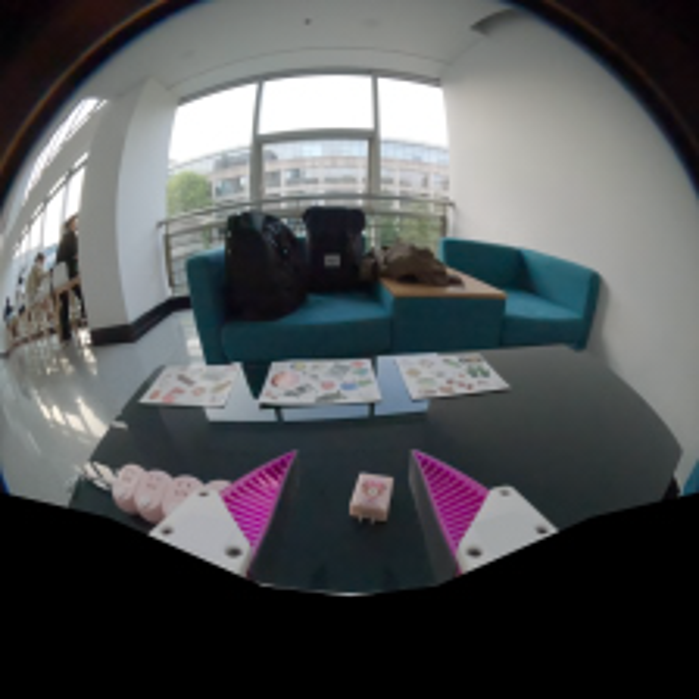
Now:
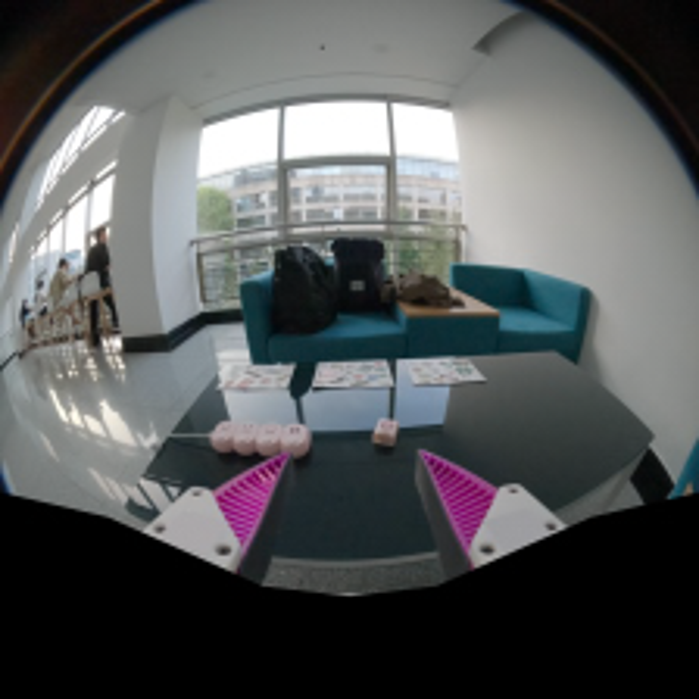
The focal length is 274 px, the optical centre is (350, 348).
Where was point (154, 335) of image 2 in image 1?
[119, 325]
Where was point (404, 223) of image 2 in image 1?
[386, 198]
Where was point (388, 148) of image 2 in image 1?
[372, 122]
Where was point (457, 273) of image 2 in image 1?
[448, 249]
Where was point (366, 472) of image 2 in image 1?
[338, 568]
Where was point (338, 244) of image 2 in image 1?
[310, 214]
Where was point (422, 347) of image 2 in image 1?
[413, 335]
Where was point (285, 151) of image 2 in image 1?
[261, 126]
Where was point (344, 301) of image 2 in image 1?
[316, 279]
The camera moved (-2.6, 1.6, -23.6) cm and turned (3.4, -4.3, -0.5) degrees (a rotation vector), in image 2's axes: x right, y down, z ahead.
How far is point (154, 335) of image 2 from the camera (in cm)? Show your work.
In image 1: (119, 325)
Lens distortion: too large to triangulate
Estimated depth: about 230.1 cm
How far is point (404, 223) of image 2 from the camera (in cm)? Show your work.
In image 1: (386, 198)
Lens distortion: too large to triangulate
Estimated depth: about 275.1 cm
